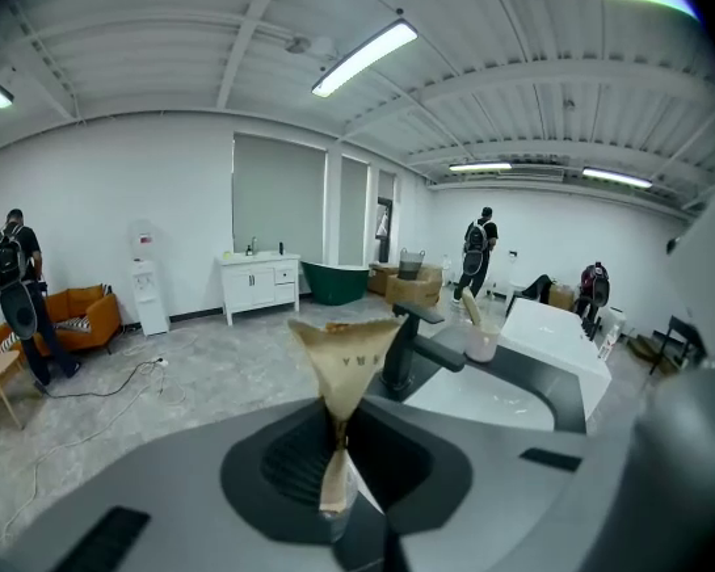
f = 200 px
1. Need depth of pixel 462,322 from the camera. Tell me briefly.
Close to 9 ft.
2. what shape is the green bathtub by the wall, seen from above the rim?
a long rounded oval
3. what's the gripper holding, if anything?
a flat tan tube-like thing
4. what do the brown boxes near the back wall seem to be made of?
they look like they're made of cardboard.
